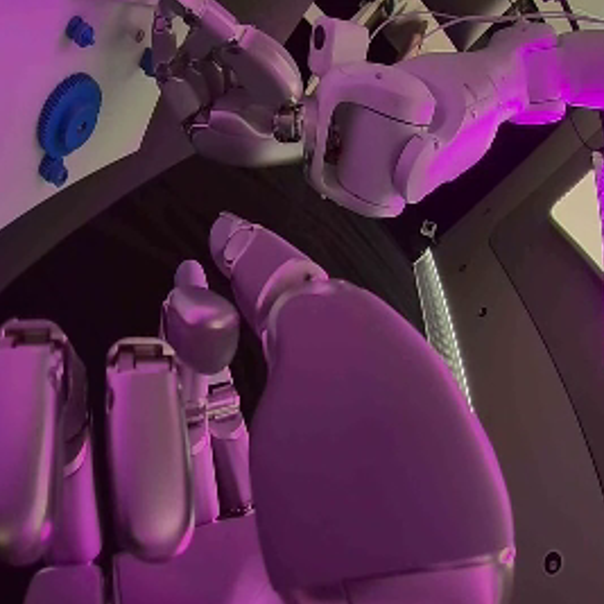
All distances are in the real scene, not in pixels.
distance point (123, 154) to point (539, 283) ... 2.340m
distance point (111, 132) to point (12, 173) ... 0.129m
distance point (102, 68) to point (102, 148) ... 0.097m
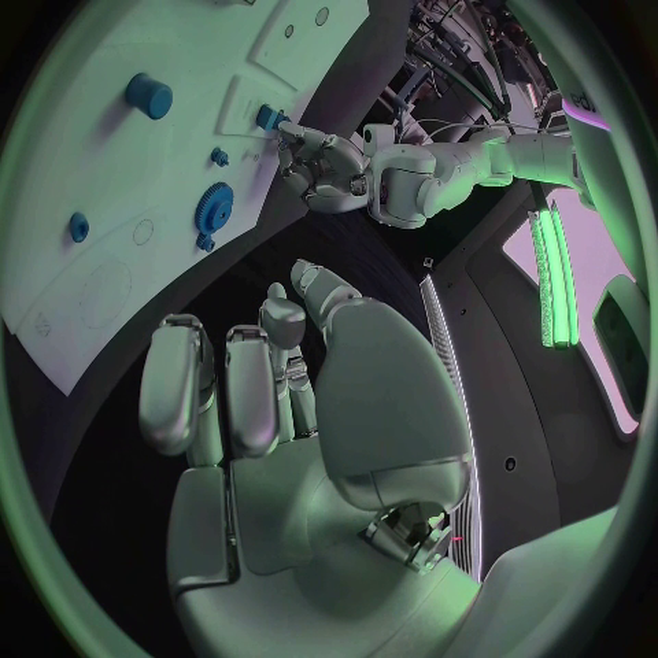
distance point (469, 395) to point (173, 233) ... 1.965m
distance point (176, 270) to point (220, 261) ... 0.132m
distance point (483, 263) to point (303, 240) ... 2.250m
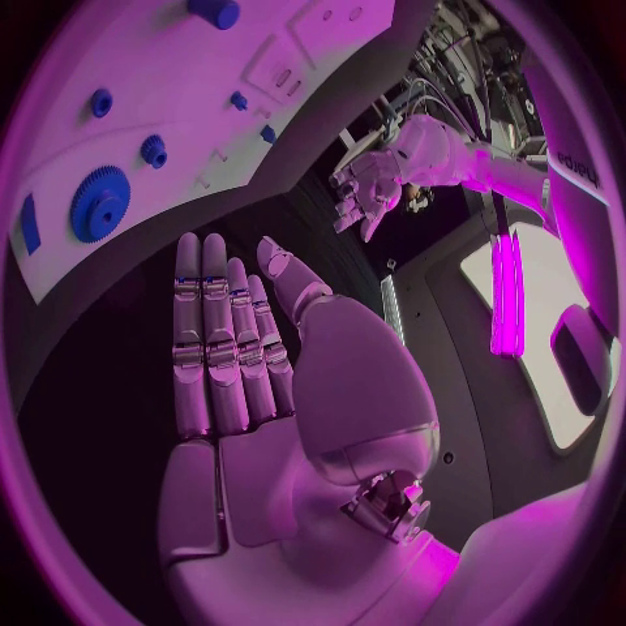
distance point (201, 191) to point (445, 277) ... 2.766m
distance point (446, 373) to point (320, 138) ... 1.820m
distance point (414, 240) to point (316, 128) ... 3.080m
